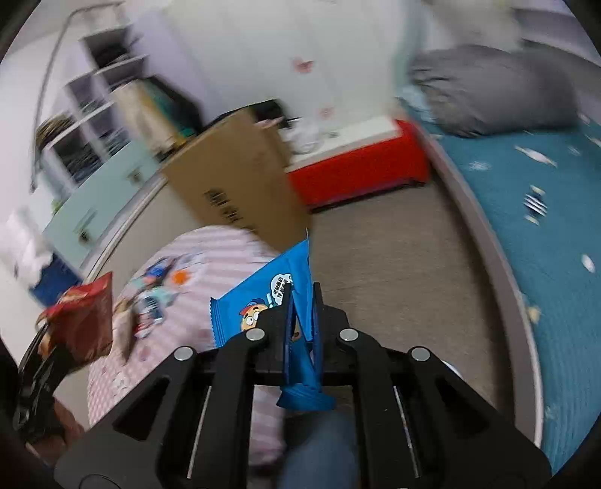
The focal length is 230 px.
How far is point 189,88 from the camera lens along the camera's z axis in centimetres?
120.6

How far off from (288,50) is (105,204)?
1.30 meters

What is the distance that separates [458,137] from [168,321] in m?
1.09

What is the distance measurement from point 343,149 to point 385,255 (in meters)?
0.61

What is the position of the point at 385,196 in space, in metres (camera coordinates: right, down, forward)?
(0.505, -0.217, 1.343)

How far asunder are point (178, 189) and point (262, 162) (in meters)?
0.45

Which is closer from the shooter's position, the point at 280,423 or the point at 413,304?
the point at 280,423

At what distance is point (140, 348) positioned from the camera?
0.951 ft

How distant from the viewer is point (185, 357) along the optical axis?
0.07 metres

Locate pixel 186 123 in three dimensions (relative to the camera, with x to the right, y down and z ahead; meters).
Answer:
(-0.654, -0.616, 1.093)

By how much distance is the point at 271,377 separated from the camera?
6.7cm

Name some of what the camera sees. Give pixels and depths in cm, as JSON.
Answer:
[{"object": "blue snack wrapper", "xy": [263, 293], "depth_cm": 13.2}]

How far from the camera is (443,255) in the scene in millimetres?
902

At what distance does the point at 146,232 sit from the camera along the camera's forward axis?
2.881 ft

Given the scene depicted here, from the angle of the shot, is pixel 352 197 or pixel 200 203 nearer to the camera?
pixel 200 203

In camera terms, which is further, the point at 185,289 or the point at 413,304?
the point at 413,304

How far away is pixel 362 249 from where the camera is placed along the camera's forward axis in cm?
115.7

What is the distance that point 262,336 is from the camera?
0.263 ft
